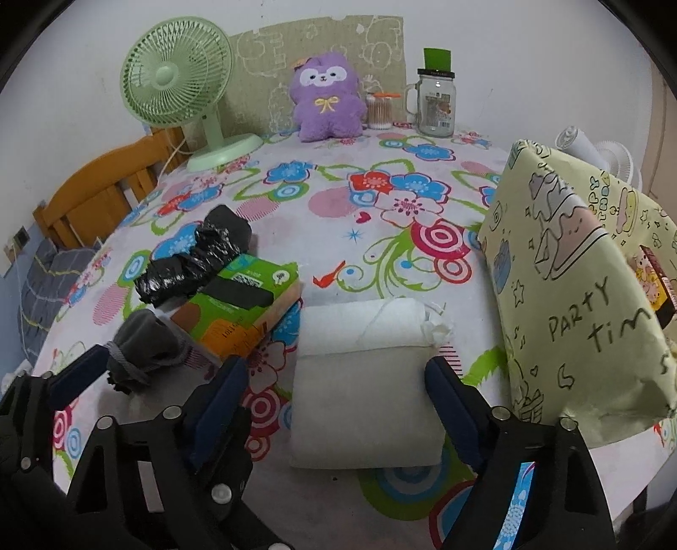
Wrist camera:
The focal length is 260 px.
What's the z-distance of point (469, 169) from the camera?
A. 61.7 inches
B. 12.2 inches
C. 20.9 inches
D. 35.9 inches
B
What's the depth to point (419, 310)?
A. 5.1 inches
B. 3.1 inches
A
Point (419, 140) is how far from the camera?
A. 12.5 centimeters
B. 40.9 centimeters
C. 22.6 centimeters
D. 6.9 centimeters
B
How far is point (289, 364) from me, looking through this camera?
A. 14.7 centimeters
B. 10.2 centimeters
A
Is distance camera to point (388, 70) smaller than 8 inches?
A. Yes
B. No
B
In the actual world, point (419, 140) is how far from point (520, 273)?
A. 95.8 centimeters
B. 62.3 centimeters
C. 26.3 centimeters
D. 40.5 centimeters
D
